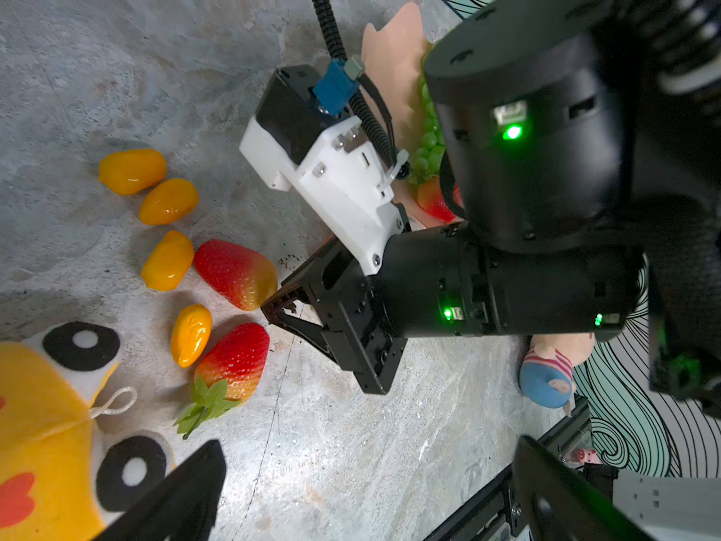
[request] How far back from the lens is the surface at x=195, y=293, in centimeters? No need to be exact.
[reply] It's 23 cm away.
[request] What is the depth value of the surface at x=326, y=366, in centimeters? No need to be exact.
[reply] 28 cm, roughly.
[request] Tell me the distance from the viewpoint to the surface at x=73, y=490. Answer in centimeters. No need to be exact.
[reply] The camera is 13 cm from the surface at x=73, y=490.
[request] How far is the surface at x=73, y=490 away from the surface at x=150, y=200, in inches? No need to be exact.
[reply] 6 in
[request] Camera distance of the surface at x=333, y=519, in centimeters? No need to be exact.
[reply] Roughly 26 cm from the viewpoint.
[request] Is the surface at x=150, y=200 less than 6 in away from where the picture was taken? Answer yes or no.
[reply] No
